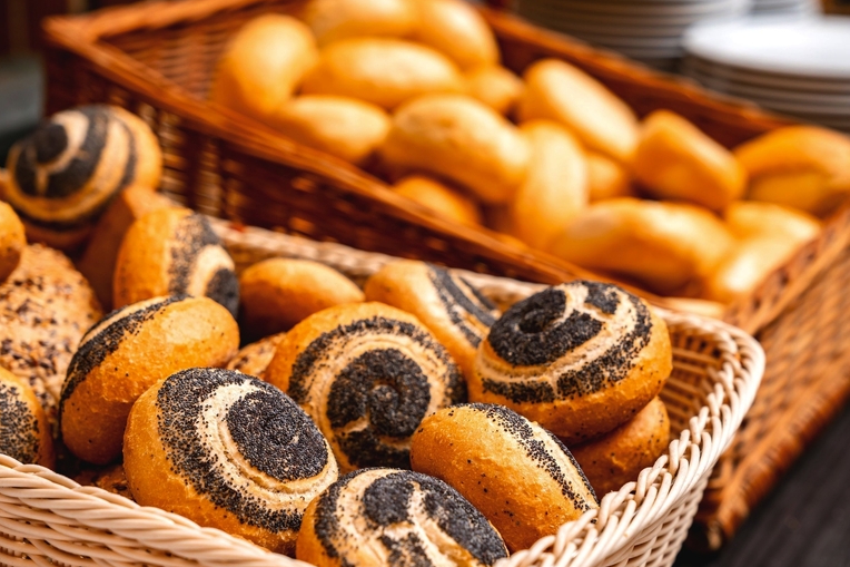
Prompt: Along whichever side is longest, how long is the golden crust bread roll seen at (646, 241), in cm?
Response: About 11.0 cm

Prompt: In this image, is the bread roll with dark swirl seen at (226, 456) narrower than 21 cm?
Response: Yes

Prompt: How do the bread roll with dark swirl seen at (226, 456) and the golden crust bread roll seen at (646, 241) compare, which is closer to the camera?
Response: The bread roll with dark swirl

